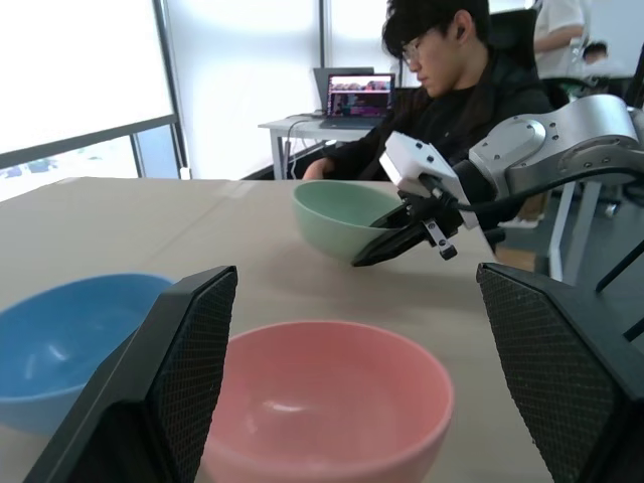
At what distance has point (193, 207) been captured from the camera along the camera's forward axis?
650 millimetres

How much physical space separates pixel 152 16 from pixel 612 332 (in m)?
1.683

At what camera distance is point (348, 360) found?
26.8 cm

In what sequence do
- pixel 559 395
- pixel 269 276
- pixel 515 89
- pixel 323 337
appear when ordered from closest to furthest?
pixel 559 395, pixel 323 337, pixel 269 276, pixel 515 89

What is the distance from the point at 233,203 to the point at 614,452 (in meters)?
0.641

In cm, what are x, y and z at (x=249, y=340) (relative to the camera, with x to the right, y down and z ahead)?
(-4.7, 6.3, 25.6)

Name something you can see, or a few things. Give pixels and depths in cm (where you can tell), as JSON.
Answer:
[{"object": "laptop", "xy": [359, 97]}, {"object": "person", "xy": [443, 91], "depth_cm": 92.8}]

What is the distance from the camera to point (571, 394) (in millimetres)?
67

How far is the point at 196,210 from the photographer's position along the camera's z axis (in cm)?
63.8

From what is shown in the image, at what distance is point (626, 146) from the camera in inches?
11.99

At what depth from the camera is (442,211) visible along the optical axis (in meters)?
0.342

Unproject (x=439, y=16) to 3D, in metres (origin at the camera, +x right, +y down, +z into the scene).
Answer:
(0.259, -0.506, 0.873)

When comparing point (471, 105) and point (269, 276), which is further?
point (471, 105)

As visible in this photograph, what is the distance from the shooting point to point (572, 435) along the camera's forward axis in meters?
0.066

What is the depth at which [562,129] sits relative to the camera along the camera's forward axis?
12.89 inches

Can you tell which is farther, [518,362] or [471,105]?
[471,105]

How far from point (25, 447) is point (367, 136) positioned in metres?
0.943

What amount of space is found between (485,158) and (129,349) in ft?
1.166
